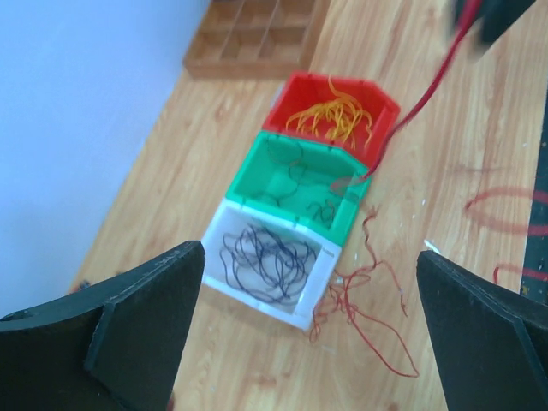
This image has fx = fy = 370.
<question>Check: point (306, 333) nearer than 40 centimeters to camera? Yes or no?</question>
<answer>No</answer>
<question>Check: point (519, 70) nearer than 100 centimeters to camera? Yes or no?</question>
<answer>Yes</answer>
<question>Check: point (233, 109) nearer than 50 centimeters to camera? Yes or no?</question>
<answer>No</answer>
